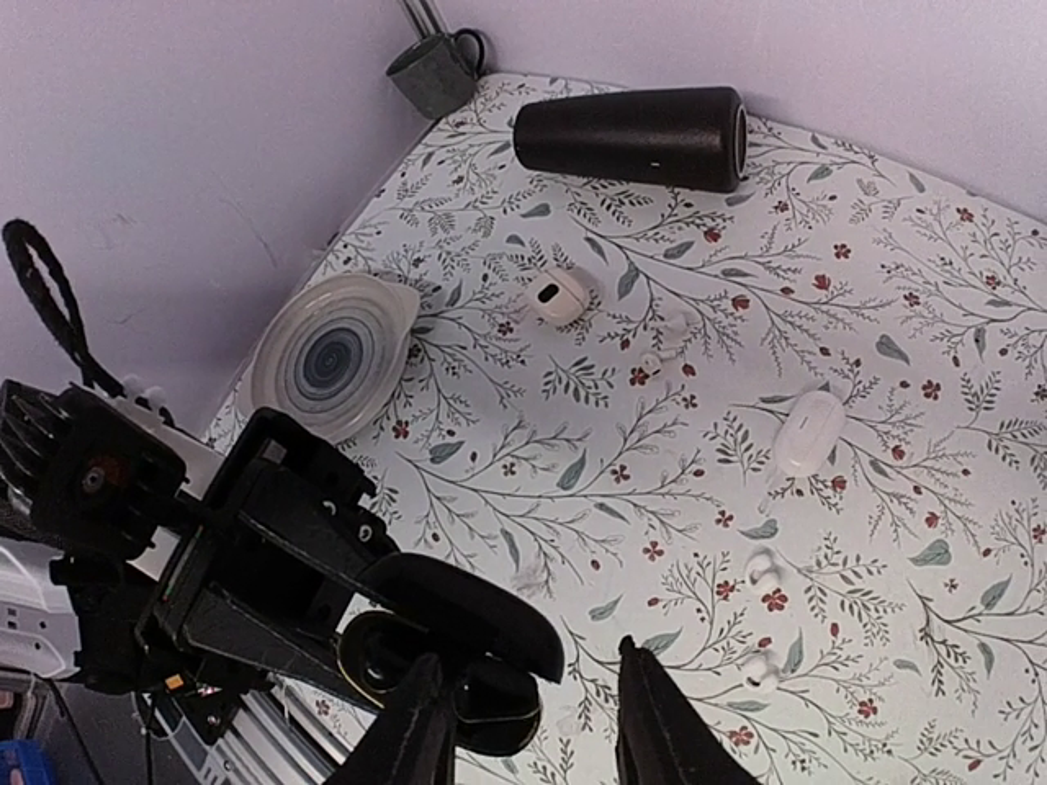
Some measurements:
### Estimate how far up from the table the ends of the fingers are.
~29.2 cm

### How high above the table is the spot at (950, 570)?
~0.0 cm

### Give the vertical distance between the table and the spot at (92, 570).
~23.6 cm

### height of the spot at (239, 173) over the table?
~12.2 cm

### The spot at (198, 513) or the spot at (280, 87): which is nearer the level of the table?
the spot at (280, 87)

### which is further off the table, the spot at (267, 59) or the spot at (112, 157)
the spot at (112, 157)

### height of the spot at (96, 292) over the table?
~17.7 cm

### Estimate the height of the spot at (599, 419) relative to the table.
~0.0 cm

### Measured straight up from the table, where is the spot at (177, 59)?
~27.2 cm

